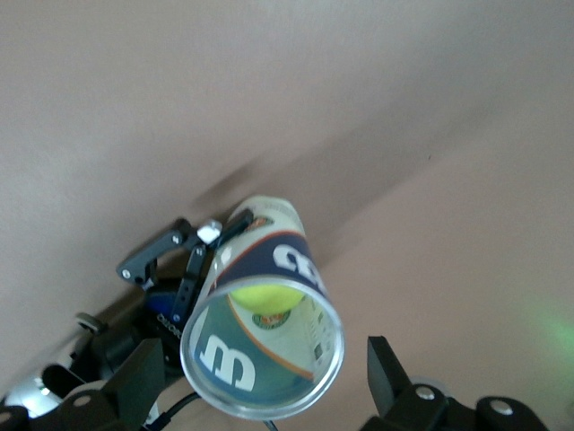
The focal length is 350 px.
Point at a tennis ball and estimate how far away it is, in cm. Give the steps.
Location: (265, 296)
Opposite edges: (235, 303), (303, 298)
Apparent size = √((303 - 235)² + (303 - 298)²) = 68 px
Real size ≈ 4.1 cm
Distance from the camera = focal length × real size / apparent size = 350 × 4.1 / 68 = 21.1 cm
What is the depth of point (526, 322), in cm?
46.2
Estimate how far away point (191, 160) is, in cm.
32.9
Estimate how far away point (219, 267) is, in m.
0.203
